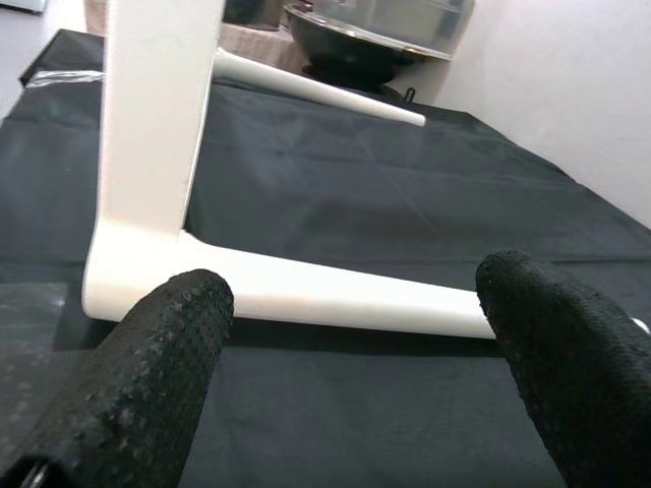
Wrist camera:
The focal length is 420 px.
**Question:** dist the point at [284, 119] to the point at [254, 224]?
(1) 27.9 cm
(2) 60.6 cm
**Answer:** (1)

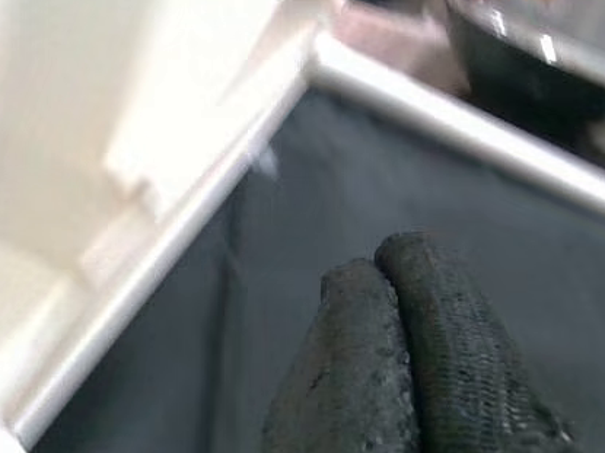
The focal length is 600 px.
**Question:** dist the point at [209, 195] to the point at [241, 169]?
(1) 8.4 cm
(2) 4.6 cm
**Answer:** (2)

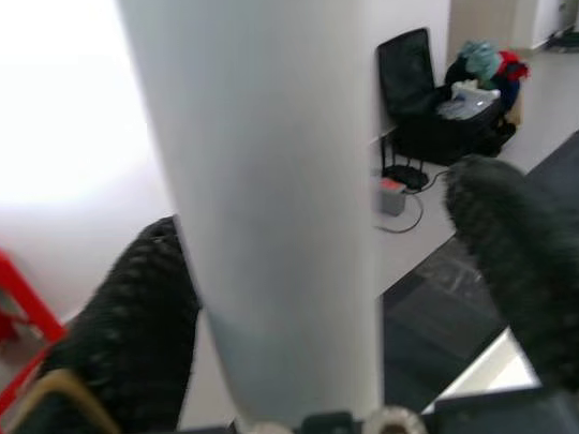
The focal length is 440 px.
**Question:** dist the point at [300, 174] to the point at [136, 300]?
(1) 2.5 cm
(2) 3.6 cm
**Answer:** (2)

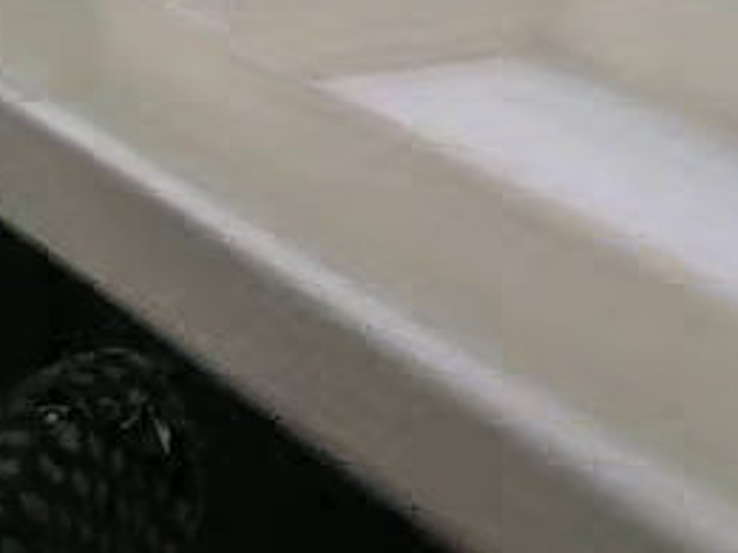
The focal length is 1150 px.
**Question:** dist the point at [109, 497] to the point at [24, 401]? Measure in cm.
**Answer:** 1.1 cm

